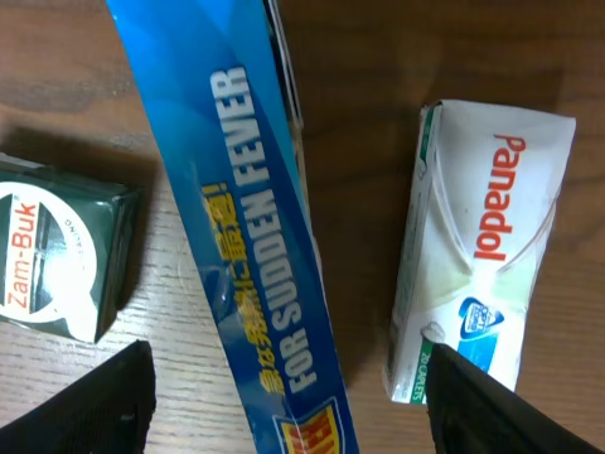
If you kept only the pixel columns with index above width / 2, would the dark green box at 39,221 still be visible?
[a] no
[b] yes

a

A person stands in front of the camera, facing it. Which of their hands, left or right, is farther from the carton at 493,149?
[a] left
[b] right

b

